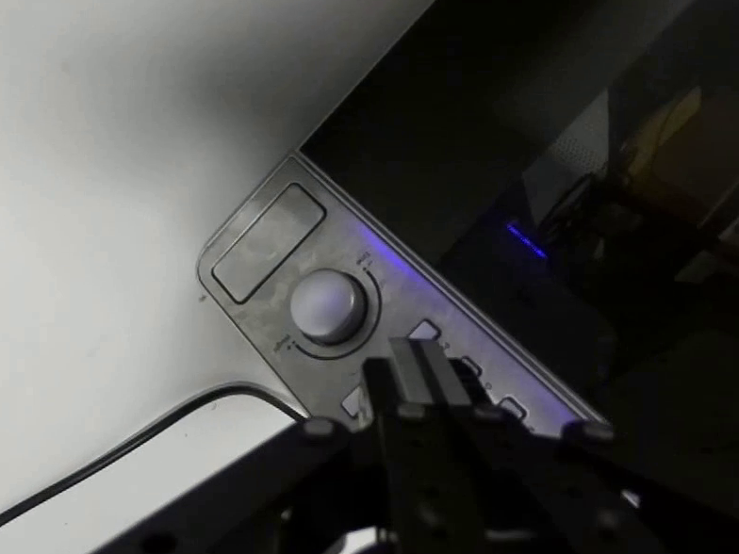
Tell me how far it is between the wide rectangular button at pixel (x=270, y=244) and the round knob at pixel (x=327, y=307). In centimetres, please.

5.0cm

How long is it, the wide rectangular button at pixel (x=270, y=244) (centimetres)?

5.9cm

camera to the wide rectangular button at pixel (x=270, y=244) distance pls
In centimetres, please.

29.9cm

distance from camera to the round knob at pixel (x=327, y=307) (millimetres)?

266mm

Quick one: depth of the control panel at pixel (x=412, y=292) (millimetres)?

263mm

